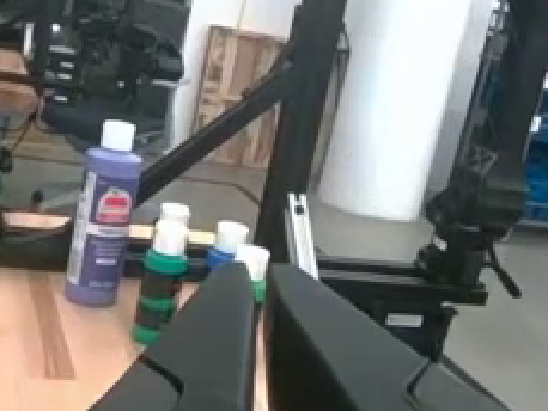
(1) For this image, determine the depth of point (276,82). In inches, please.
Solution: 31.4in from the camera.
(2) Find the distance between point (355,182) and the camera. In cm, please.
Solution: About 406.4cm from the camera.
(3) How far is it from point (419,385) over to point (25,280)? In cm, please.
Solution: Somewhere around 69.5cm.
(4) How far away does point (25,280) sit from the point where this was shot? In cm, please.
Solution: I'd say 71.9cm.
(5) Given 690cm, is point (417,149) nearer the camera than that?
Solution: yes
